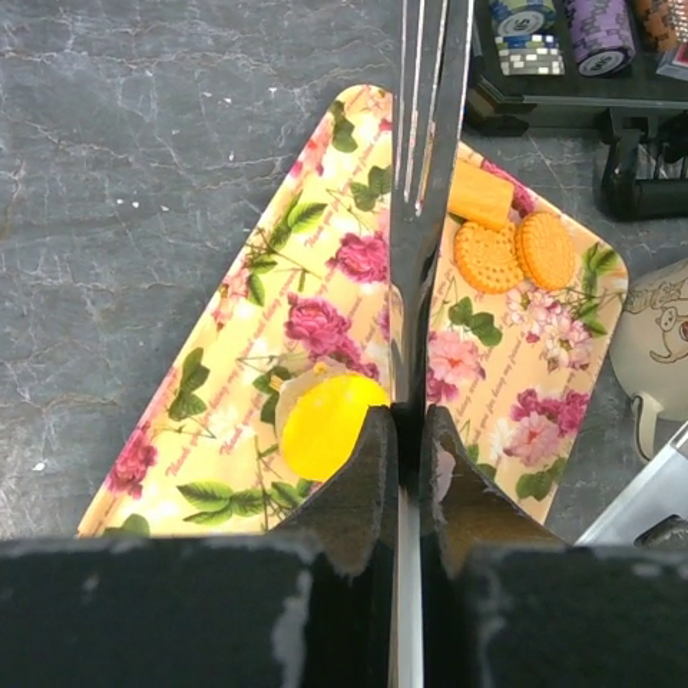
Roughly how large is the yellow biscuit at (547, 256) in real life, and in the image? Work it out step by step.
Actual size ≈ 4.6 cm
Endpoints: (530, 215), (560, 287)
Size in the image = √((560 − 530)² + (287 − 215)²) = 78 px
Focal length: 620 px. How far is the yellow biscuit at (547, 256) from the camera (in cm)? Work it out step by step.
Depth = focal length × actual size ÷ size in the image = 620 × 4.6 ÷ 78 = 36.6 cm
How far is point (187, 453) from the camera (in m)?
0.30
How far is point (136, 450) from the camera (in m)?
0.28
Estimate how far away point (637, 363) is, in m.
0.38
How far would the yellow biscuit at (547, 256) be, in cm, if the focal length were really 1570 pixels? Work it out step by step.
Depth = focal length × actual size ÷ size in the image = 1570 × 4.6 ÷ 78 = 92.6 cm
